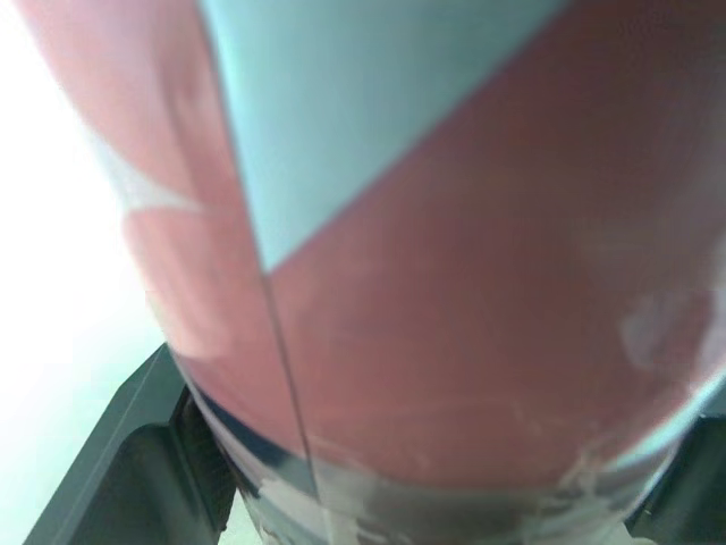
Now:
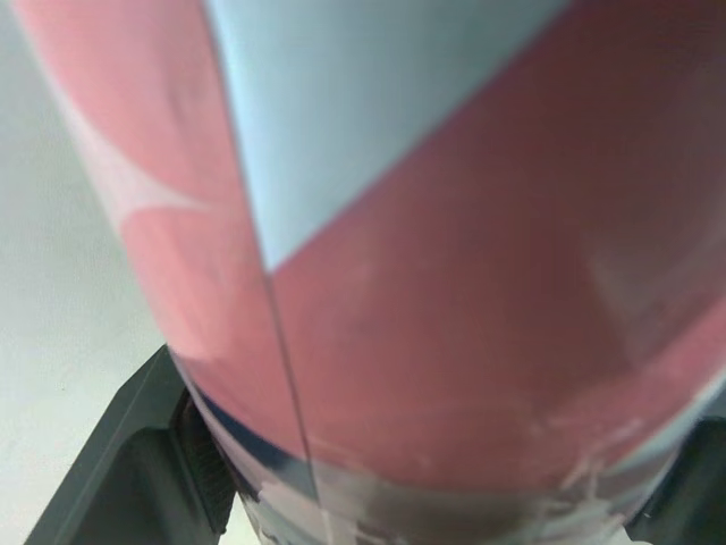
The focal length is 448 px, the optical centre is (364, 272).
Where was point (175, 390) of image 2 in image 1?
on the gripper
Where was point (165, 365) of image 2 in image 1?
on the gripper
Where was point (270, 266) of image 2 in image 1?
moved
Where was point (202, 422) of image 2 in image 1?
on the gripper
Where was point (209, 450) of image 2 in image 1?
on the gripper
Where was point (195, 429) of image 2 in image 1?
on the gripper
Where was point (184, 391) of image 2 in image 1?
on the gripper
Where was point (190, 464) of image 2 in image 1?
on the gripper
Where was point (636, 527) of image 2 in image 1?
on the gripper
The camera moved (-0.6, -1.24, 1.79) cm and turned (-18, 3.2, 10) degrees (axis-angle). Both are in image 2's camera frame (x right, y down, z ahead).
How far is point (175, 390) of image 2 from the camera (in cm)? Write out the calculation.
In image 1: it moves with the camera, so can't triangulate
Estimated depth ≈ 6.2 cm
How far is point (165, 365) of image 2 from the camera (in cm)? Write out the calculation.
In image 1: it moves with the camera, so can't triangulate
Estimated depth ≈ 6.5 cm
